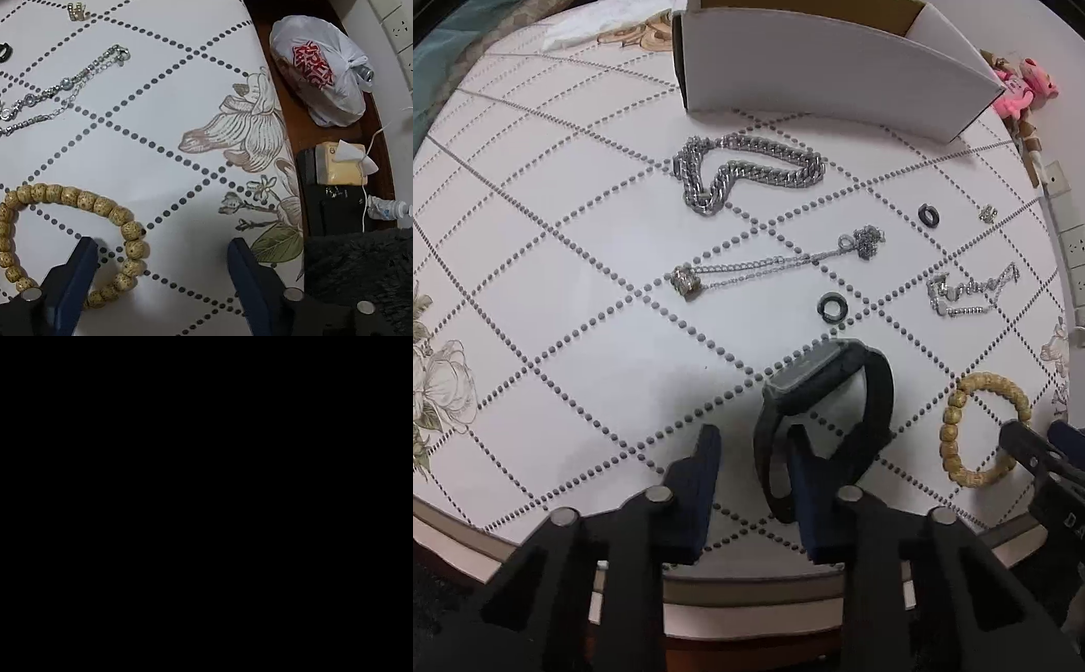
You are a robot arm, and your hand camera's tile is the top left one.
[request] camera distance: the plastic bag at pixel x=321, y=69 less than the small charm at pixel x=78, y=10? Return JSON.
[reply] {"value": false}
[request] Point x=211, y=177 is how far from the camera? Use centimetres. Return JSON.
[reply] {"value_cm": 12.9}
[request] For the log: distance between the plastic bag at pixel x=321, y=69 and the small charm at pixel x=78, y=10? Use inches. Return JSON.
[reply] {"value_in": 18.6}
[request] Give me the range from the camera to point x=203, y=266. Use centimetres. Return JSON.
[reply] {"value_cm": 12.4}
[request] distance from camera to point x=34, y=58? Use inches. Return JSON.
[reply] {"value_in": 4.8}
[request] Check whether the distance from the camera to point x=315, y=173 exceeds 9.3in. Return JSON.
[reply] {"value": true}
